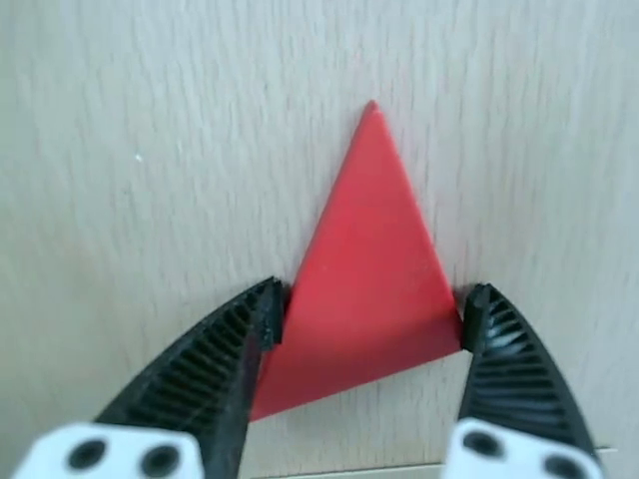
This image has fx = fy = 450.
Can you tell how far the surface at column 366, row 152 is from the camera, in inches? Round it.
4 inches or so.
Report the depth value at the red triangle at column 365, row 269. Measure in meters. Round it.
That's 0.11 meters.
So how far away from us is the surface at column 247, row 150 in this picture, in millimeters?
That's 105 millimeters.
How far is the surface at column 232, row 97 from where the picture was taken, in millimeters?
Around 100 millimeters.
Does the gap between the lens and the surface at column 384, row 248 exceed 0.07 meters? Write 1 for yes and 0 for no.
1
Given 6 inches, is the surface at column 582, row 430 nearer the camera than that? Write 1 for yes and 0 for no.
1
